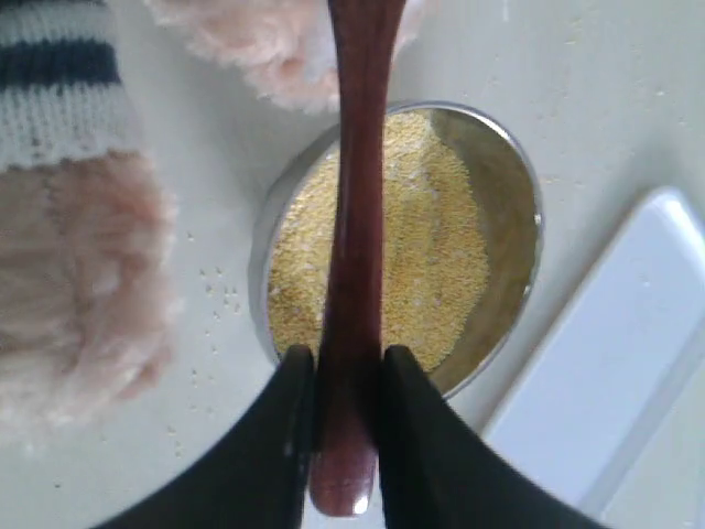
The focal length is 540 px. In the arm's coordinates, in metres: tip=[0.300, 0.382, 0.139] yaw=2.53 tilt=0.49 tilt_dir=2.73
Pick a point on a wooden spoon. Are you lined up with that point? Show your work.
Wooden spoon: pixel (366, 24)
Spot straight below the gripper: (197, 235)
Error right in the picture ≈ 0.002 m
Error up in the picture ≈ 0.075 m
Picture right, in the arm's axes = (cos(yaw), sin(yaw)) = (cos(2.53), sin(2.53)) = (-0.819, 0.574)
Picture up, in the arm's axes = (-sin(yaw), cos(yaw)) = (-0.574, -0.819)
Move = error right × picture right + error up × picture up = 0.002 × (-0.819, 0.574) + 0.075 × (-0.574, -0.819) = (-0.045, -0.060) m
Goal = tip + move = (0.300, 0.382) + (-0.045, -0.060) = (0.255, 0.322) m
Distance to move = √((-0.045)² + (-0.060)²) = 0.075 m
Lined up (within 0.02 m)? 0.075 ≥ 0.02, so no
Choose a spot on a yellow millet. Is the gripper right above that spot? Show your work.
Yellow millet: pixel (436, 269)
Spot straight below the gripper: (197, 235)
Error right in the picture ≈ 0.106 m
Error up in the picture ≈ -0.019 m
Picture right, in the arm's axes = (cos(yaw), sin(yaw)) = (cos(2.53), sin(2.53)) = (-0.819, 0.574)
Picture up, in the arm's axes = (-sin(yaw), cos(yaw)) = (-0.574, -0.819)
Move = error right × picture right + error up × picture up = 0.106 × (-0.819, 0.574) + (-0.019) × (-0.574, -0.819) = (-0.076, 0.076) m
Goal = tip + move = (0.300, 0.382) + (-0.076, 0.076) = (0.224, 0.458) m
Distance to move = √((-0.076)² + 0.076²) = 0.107 m
Lined up (within 0.02 m)? 0.107 ≥ 0.02, so no
